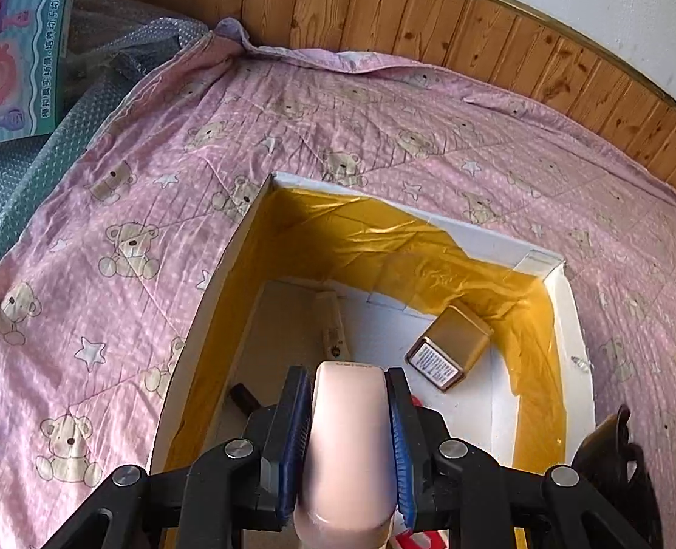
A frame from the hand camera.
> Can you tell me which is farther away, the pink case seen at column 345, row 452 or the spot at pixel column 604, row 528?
pink case seen at column 345, row 452
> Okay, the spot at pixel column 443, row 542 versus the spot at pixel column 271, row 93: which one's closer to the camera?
spot at pixel column 443, row 542
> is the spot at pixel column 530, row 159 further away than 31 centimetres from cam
yep
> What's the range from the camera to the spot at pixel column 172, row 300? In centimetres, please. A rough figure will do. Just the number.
30
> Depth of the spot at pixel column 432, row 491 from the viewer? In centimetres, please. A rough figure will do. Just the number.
7
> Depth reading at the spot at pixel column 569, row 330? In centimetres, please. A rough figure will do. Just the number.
21
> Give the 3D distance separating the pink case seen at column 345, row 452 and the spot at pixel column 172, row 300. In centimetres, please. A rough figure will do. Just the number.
25
